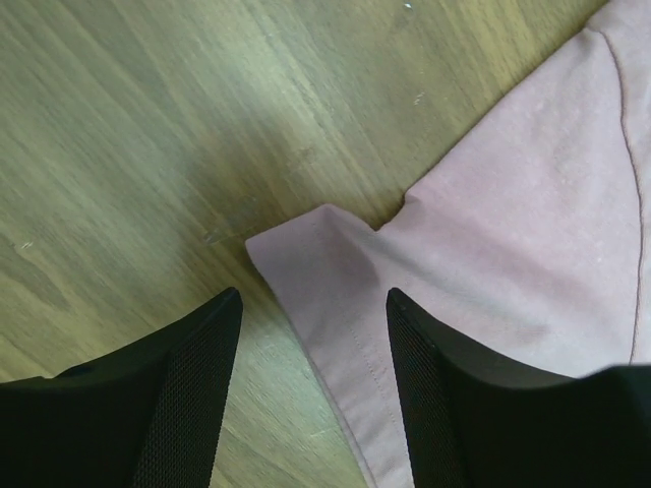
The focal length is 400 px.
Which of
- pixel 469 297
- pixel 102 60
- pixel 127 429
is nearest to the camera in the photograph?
pixel 127 429

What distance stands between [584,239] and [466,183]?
0.203ft

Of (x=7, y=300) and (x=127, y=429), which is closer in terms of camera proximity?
(x=127, y=429)

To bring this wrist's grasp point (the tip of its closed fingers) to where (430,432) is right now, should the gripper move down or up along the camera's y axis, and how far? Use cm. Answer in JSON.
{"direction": "down", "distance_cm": 2.0}

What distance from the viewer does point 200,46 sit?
128mm

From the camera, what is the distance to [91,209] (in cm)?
13.5

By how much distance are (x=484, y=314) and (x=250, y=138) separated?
4.70 inches

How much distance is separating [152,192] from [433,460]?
118mm

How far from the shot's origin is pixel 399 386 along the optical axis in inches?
4.83

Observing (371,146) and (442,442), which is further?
(371,146)

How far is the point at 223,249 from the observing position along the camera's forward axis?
14.7 centimetres

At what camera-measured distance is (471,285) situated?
16.4cm

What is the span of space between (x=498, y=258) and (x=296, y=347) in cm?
9.1

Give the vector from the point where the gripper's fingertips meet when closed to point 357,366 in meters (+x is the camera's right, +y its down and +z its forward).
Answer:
(0.019, 0.031, 0.018)

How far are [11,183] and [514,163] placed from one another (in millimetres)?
180

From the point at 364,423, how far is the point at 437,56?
0.499 feet

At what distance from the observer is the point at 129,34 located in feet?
0.408

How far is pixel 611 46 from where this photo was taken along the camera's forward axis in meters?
0.148

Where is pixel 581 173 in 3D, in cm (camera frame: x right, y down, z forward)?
(10.3, -3.1, 16.1)

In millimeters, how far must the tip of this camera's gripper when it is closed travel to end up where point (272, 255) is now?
22

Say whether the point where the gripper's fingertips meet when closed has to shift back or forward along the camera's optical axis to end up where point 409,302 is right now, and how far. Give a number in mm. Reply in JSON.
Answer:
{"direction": "back", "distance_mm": 21}

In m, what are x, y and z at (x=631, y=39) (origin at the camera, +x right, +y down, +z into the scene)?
(0.114, -0.079, 0.148)

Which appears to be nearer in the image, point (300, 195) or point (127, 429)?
point (127, 429)

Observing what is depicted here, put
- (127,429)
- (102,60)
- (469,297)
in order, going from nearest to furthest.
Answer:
(127,429), (102,60), (469,297)

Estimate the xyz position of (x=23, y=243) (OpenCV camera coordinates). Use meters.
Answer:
(-0.104, -0.002, 0.135)

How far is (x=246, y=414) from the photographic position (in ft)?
0.545

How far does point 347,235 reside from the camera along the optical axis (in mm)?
153
